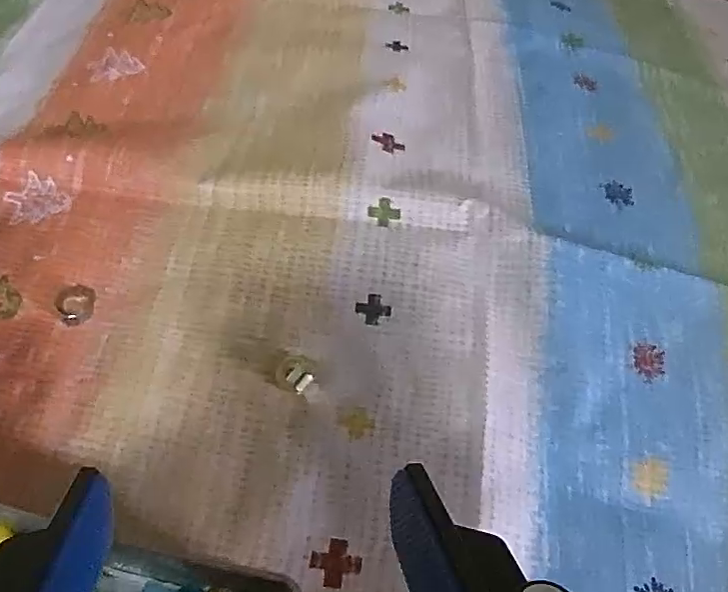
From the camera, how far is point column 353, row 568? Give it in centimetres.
The z-distance from the camera to point column 353, row 568 is 21.8 centimetres.
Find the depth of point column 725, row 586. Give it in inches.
The distance from the camera to point column 725, row 586 is 8.7 inches.
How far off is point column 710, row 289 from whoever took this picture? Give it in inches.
The estimated depth of point column 710, row 289 from the camera is 12.3 inches.
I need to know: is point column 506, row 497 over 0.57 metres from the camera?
No
